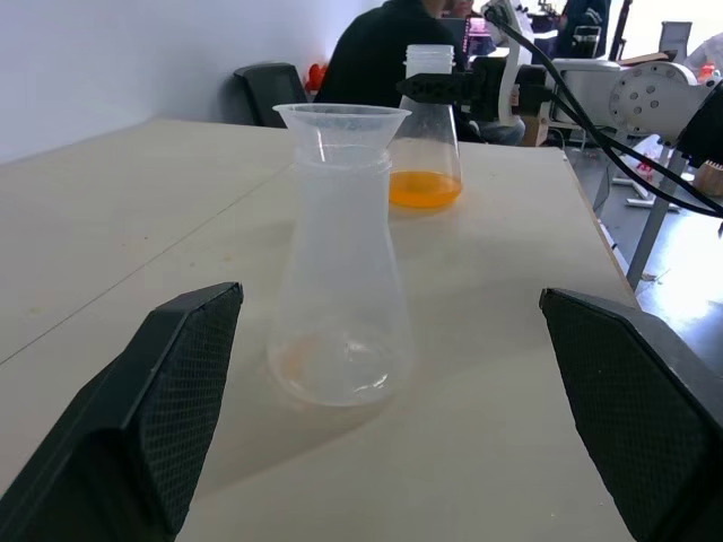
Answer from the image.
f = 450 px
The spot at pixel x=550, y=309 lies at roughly 3.9in from the camera.
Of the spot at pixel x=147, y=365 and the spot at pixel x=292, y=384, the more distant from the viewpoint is the spot at pixel x=292, y=384.
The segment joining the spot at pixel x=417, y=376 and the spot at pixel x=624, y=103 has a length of 10.5in.
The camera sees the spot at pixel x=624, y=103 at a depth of 13.1in.
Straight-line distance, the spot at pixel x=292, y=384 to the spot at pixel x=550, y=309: 6.5in.
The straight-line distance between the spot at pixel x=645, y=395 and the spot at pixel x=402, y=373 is 7.2in.
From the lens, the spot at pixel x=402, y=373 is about 9.6in away.
